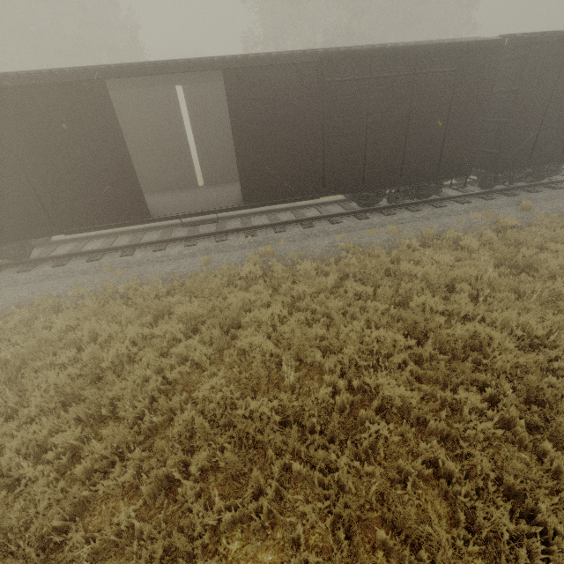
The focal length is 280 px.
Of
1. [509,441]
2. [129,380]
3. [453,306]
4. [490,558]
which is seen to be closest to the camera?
[490,558]

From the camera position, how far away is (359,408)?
480cm

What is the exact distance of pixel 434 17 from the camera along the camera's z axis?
27812mm

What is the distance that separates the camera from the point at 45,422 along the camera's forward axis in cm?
466

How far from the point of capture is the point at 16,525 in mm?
3352

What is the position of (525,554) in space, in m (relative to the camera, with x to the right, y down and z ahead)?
(2.56, 2.86, 2.96)

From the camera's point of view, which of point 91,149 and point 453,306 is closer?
point 453,306

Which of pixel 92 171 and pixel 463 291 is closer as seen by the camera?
pixel 463 291

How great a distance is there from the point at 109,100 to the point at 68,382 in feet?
21.1

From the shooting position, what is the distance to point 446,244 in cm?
857

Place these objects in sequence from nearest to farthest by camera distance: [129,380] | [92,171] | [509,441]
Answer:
[509,441]
[129,380]
[92,171]

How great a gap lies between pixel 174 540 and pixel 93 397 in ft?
8.89

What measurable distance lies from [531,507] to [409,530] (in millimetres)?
1466

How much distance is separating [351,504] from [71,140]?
9.42 meters

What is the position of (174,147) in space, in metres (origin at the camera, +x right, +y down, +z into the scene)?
(-4.03, -5.02, 10.52)

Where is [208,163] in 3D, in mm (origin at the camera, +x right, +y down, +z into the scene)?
(-2878, -4637, 11031)

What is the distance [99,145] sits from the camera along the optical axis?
7.24m

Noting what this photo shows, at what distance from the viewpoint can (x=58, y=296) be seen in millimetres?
7938

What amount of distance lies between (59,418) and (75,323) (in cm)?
295

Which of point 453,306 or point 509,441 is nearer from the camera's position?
point 509,441

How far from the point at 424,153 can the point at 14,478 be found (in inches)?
475

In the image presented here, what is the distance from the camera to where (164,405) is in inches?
189

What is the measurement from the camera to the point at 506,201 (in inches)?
421
